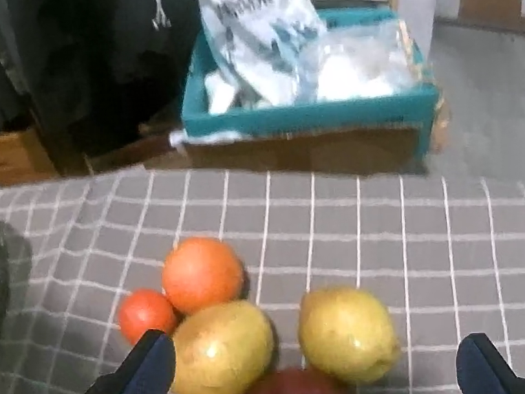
- If the robot finishes with the orange at pixel <203, 272> and moves on to the yellow pear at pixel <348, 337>, is its sideways motion in the image to the right or left?
- Right.
- If this image loads line by line from the top down, which of the orange at pixel <203, 272> or the yellow pear appears on screen first?
- The orange.
- Working up from the photo's lower edge, would the yellow pear be met later than the orange at pixel <203, 272>?
- No.
- Sweeping the gripper from the image's right edge toward its left edge, which object does it meet first, the yellow pear or the orange at pixel <203, 272>?
- The yellow pear.
